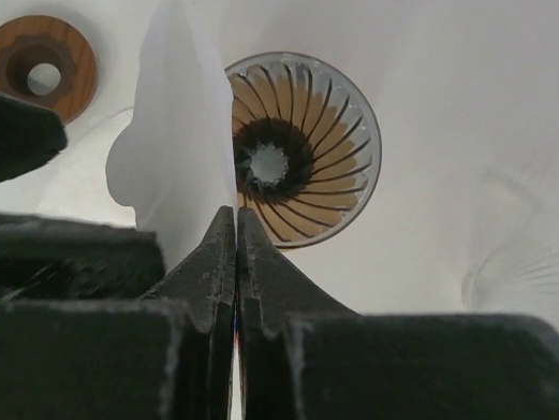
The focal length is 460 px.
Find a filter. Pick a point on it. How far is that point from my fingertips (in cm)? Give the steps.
Where the fingertips would meet: pixel (237, 215), depth: about 14.9 cm
Filter: pixel (306, 132), depth: about 30.3 cm
Forward = object depth - fingertip depth = 30.3 - 14.9 = 15.4 cm
Right of the fingertips: about 4.4 cm
Down from the fingertips: about -3.6 cm
Distance = sqrt(forward^2 + right^2 + down^2) = sqrt(15.4^2 + 4.4^2 + (-3.6)^2) = 16.4 cm
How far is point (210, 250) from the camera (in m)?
0.10
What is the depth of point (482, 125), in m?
0.44
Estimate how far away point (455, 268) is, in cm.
42.1
